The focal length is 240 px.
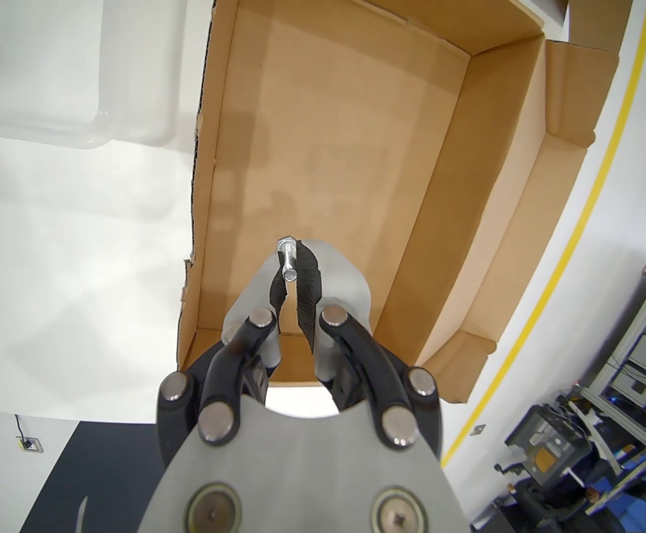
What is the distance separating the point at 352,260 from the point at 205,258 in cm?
14.2

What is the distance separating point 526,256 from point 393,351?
0.263 meters

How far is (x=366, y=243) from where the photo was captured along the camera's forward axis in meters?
0.251

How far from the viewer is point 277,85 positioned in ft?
0.610

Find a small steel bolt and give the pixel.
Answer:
(287,264)

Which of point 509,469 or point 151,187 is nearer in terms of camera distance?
point 151,187

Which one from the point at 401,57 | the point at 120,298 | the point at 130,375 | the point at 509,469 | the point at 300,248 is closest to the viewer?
the point at 300,248

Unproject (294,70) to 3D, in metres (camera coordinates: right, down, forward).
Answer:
(-0.011, -0.148, 0.185)

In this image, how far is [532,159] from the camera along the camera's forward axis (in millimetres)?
301

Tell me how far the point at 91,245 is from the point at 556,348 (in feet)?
8.899

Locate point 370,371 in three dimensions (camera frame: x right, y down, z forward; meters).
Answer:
(0.018, 0.033, 0.071)

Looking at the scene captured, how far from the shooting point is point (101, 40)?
0.155 m

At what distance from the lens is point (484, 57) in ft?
0.628

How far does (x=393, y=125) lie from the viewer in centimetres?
21.5

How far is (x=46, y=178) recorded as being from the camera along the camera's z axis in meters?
0.178

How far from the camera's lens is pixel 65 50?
5.99 inches

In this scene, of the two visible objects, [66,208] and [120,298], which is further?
[120,298]

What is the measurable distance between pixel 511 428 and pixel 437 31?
3107 millimetres
